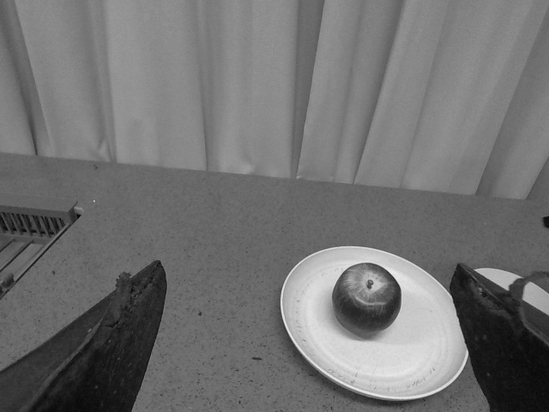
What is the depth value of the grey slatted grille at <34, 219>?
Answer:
61.0cm.
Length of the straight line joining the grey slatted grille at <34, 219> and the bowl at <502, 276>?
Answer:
76.1cm.
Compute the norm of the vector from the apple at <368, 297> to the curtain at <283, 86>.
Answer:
42.5cm.
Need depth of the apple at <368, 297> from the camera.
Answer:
37.9cm.
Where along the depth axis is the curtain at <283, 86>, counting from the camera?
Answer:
63.5cm.
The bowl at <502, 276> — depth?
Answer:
46.5cm.
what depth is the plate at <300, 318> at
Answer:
42.4cm.
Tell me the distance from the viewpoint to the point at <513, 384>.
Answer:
7.5cm.
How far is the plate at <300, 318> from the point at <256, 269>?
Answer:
10.9cm.
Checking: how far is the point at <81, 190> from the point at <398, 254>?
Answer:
59.2cm.
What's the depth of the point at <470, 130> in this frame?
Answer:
66.2cm.
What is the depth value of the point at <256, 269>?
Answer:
50.3cm.
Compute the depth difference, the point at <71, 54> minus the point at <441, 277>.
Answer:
12.7cm.
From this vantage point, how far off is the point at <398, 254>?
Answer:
55.7cm.
